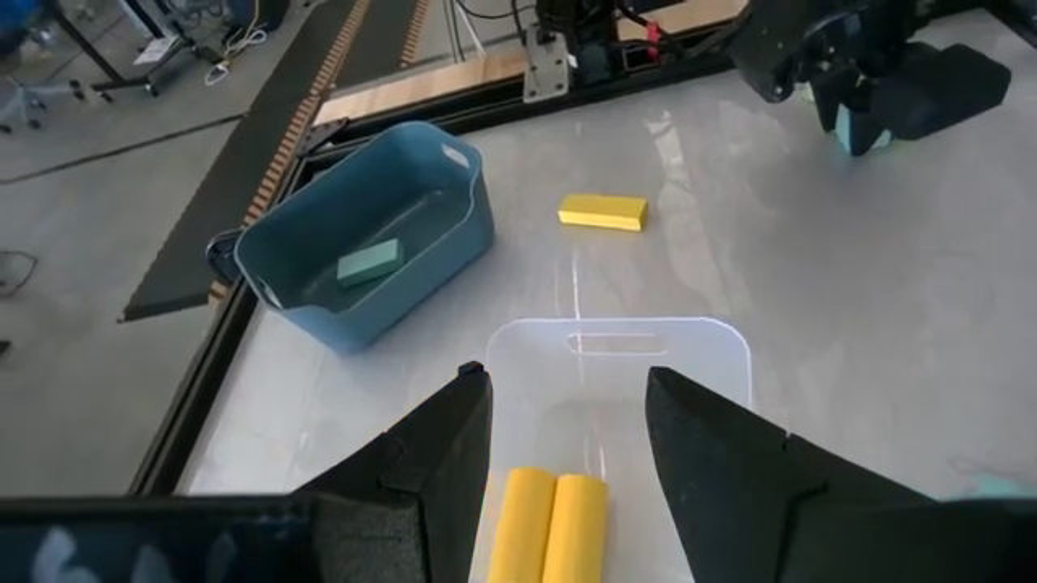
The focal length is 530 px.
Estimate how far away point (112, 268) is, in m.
2.408
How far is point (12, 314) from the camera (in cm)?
241.0
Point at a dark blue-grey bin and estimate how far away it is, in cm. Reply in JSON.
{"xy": [401, 193], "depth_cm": 52.8}
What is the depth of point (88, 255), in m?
2.547
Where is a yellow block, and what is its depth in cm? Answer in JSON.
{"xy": [588, 209], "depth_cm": 44.9}
